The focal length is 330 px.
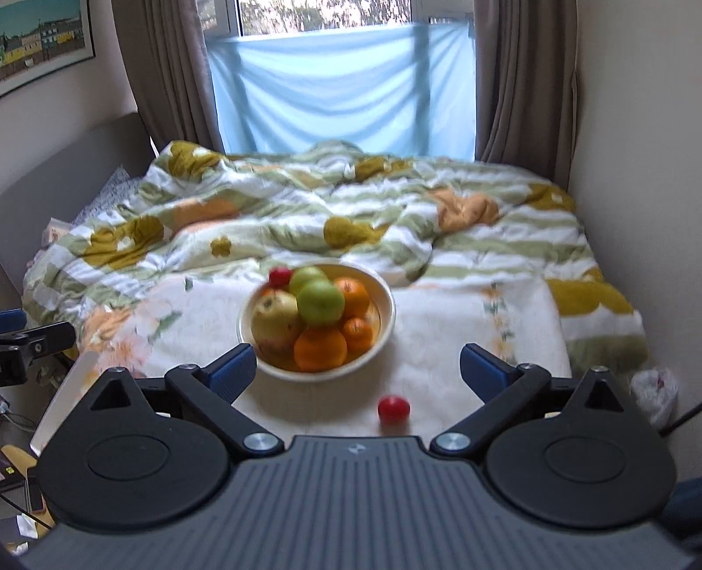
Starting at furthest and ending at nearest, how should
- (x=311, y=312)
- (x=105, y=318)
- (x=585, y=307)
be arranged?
(x=105, y=318), (x=585, y=307), (x=311, y=312)

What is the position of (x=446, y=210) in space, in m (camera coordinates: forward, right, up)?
(0.878, 0.253, 0.169)

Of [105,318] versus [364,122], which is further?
[364,122]

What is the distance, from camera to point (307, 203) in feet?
3.12

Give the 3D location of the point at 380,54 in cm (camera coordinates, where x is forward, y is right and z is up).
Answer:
(121.1, 11.0, 95.8)

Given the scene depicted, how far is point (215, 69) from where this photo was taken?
1.31m

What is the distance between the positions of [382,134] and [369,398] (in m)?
1.37

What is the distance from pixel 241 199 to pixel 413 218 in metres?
0.54

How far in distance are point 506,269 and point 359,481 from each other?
2.463 ft

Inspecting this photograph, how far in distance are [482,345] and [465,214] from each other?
597mm

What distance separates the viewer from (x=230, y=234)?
0.86 m

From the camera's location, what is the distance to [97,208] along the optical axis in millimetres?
1028

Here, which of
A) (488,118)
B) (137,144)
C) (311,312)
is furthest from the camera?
(137,144)

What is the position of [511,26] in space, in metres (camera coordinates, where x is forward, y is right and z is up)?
(0.855, 0.580, 0.914)

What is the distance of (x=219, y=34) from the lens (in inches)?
47.40

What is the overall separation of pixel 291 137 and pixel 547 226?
125.1 cm

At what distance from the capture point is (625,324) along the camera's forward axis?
1.444ft

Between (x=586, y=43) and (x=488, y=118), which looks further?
(x=488, y=118)

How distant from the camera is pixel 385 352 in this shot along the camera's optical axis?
1.230 ft

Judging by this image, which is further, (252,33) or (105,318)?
(252,33)

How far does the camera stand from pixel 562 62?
0.89 m

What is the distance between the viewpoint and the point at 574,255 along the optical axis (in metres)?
0.72

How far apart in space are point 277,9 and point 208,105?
1.881ft
